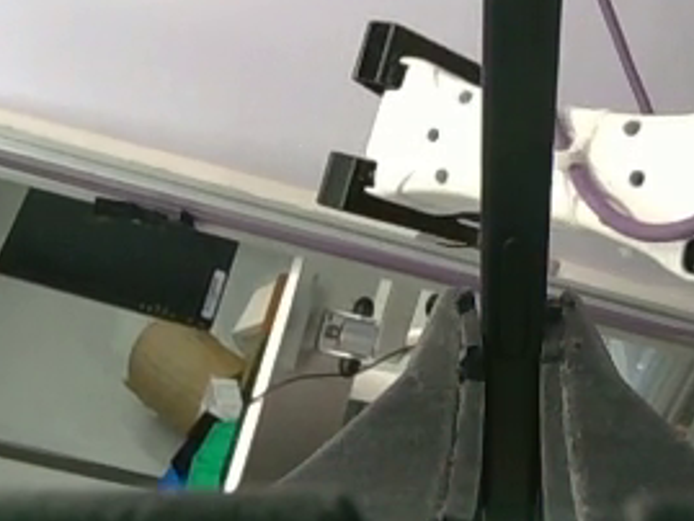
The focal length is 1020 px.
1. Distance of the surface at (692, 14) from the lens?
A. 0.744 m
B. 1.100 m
A. 0.744 m
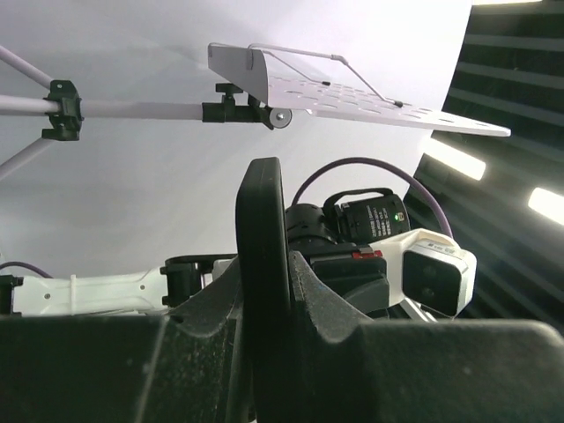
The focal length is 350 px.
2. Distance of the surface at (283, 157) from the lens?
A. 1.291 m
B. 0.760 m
B. 0.760 m
